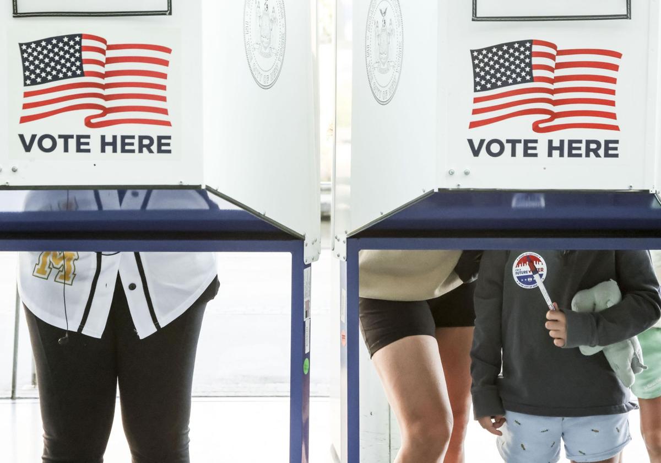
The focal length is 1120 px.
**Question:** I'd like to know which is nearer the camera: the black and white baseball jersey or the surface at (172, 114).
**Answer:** The surface at (172, 114).

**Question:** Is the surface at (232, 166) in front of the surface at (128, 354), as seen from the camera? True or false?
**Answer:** True.

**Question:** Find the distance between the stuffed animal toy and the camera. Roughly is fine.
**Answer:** Around 283 centimeters.

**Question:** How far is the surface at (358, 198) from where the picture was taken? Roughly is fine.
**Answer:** Around 261 centimeters.

